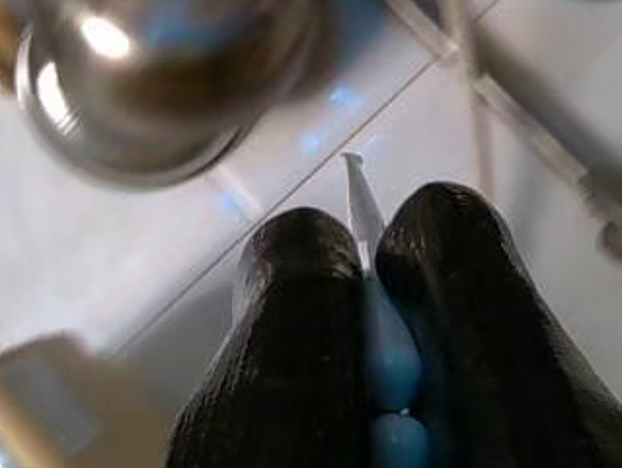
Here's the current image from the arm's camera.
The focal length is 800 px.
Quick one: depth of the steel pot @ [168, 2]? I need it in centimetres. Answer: 40.8
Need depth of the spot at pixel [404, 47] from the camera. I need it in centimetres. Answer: 52.0
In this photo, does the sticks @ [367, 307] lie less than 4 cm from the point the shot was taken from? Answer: no
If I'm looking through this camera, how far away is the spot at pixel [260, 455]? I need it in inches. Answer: 2.4
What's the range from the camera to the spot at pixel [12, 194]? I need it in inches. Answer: 21.4
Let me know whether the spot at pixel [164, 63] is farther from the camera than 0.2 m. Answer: yes
